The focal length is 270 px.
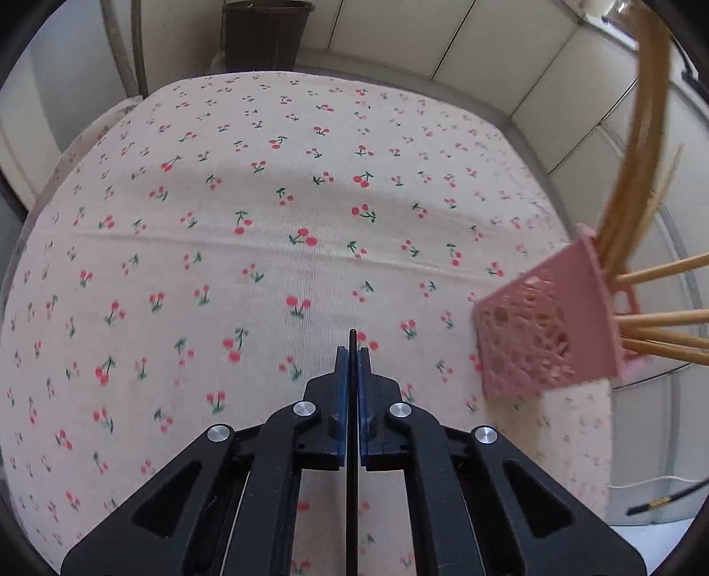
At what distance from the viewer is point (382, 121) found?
0.24m

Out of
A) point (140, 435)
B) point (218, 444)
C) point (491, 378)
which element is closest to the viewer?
point (218, 444)

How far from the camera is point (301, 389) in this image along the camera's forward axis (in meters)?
0.13

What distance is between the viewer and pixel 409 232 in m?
0.19

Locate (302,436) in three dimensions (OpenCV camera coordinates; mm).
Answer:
(-15, 43, 70)

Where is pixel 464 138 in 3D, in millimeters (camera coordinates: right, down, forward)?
(132, -180, 274)

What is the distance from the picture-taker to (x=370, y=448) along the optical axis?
0.07 m

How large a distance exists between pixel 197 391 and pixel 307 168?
16.2 cm

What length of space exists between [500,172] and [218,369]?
32.7cm

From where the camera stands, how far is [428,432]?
0.221ft

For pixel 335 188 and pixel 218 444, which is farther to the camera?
pixel 335 188

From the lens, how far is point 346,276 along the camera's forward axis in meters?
0.17

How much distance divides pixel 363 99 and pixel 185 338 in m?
0.28

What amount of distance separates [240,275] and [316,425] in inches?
4.01

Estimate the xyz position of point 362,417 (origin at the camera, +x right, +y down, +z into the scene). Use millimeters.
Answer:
(2, 39, 77)

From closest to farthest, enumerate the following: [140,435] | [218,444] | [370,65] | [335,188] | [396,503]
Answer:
[218,444] < [140,435] < [396,503] < [335,188] < [370,65]

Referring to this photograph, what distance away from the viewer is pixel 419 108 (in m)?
0.28

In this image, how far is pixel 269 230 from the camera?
16.3 cm

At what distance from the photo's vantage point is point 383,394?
0.09 m

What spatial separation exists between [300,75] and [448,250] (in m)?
0.26

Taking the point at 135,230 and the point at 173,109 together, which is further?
the point at 173,109

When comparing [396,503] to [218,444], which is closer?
[218,444]

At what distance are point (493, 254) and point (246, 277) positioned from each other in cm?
18.8
